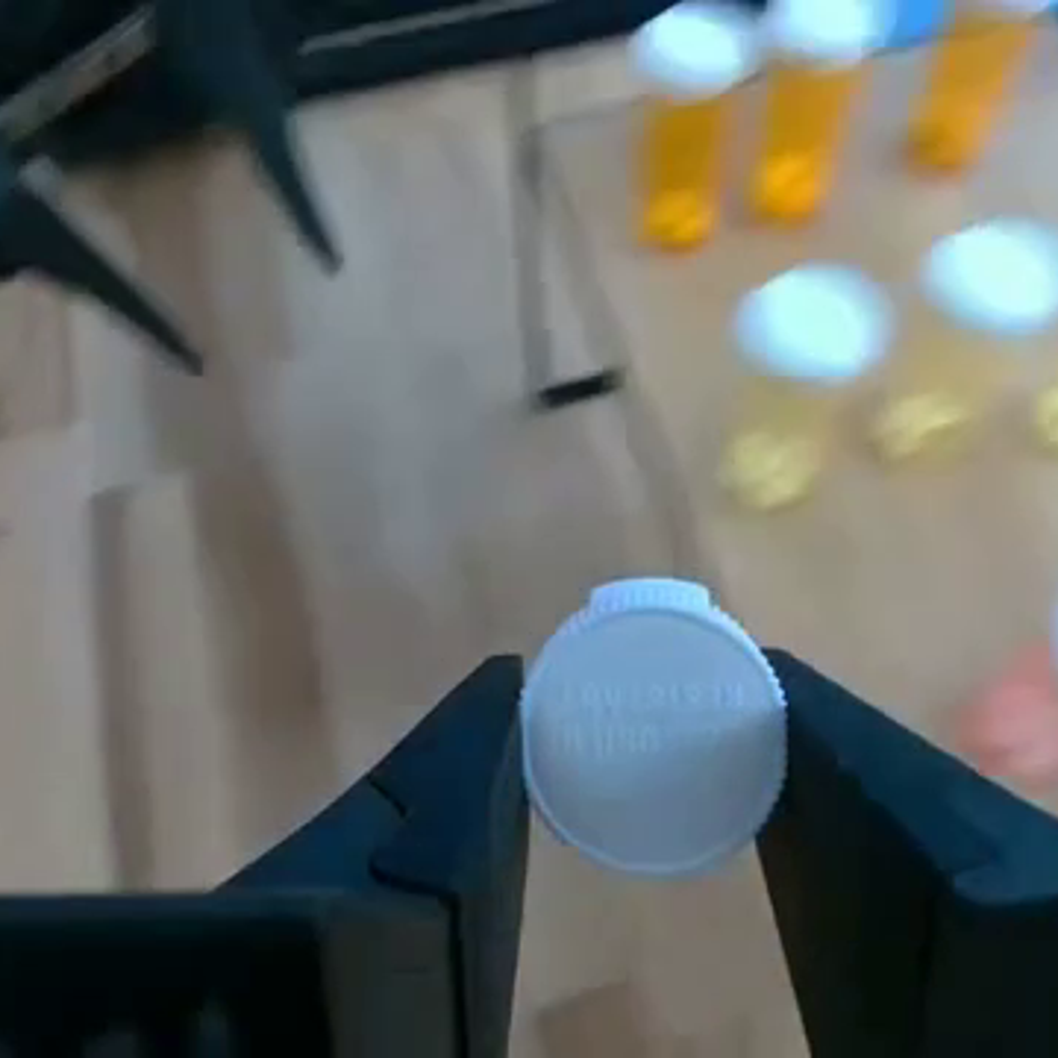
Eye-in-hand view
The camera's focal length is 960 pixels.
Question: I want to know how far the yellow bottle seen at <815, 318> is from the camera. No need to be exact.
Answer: about 19 cm

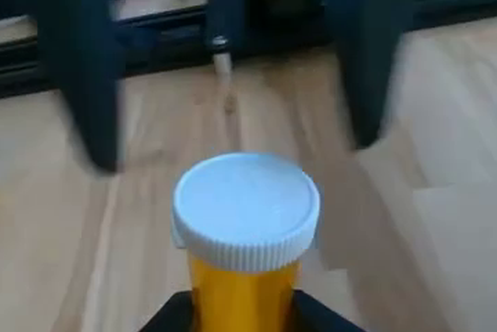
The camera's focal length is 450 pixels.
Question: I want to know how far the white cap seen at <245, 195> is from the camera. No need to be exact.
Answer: about 8 cm

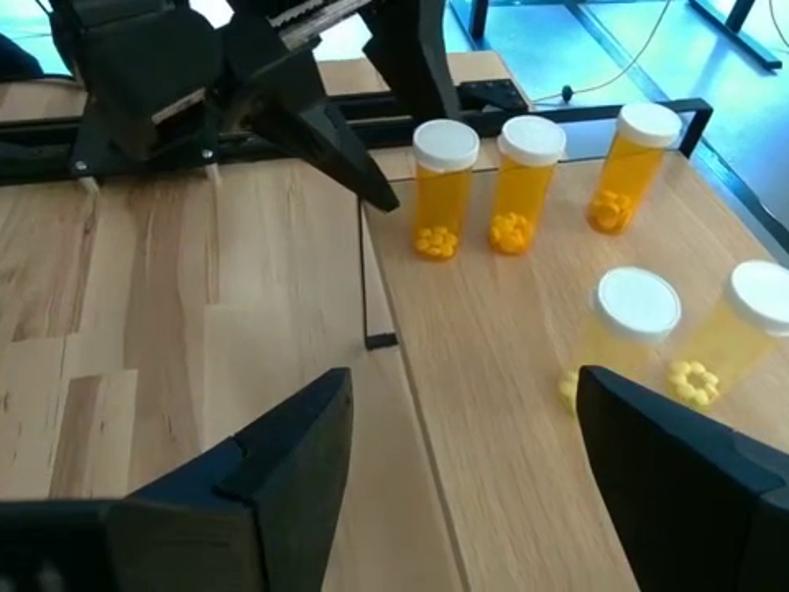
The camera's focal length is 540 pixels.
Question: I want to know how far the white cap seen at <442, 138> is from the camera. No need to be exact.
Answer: about 22 cm

